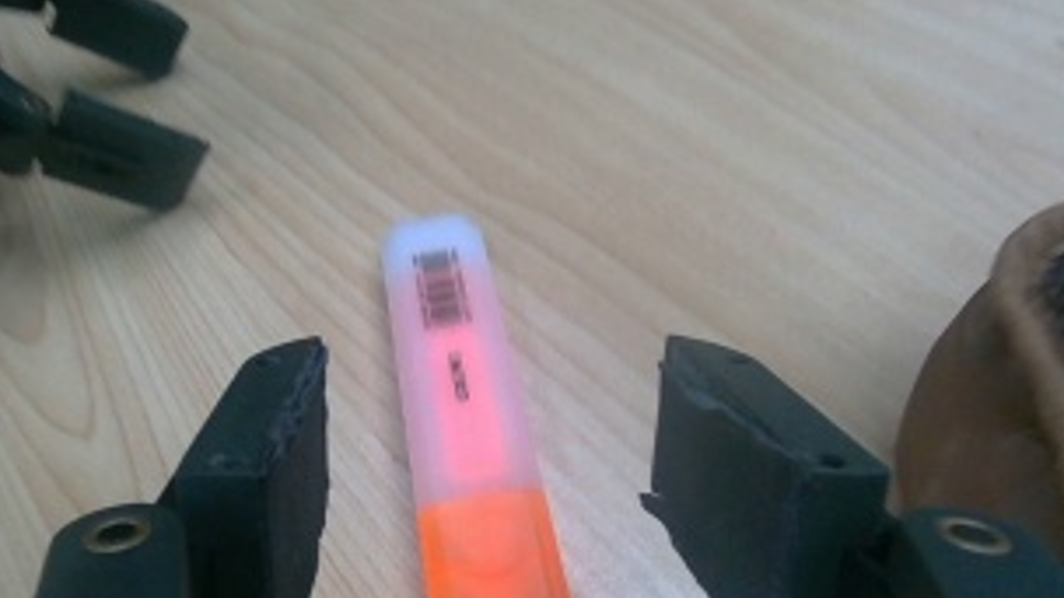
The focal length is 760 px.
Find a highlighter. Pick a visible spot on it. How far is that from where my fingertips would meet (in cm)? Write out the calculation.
Where the fingertips would meet: at (488, 410), depth: about 11.2 cm
Highlighter: at (470, 459), depth: about 14.3 cm
Forward = object depth - fingertip depth = 14.3 - 11.2 = 3.1 cm
Right of the fingertips: about -0.1 cm
Down from the fingertips: about 1.2 cm
Distance = sqrt(forward^2 + right^2 + down^2) = sqrt(3.1^2 + (-0.1)^2 + 1.2^2) = 3.3 cm
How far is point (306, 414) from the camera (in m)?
0.09
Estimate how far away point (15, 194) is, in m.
0.24
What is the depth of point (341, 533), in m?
0.15
